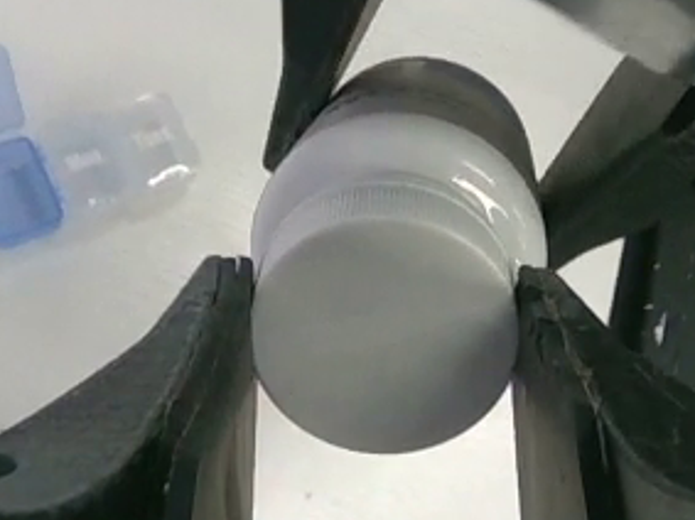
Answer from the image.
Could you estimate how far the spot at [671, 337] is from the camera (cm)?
45.7 cm
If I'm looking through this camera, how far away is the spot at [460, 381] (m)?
0.140 m
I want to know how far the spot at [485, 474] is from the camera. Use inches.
16.1 in
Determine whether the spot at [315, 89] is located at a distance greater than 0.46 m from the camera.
No
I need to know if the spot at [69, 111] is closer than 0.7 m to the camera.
Yes
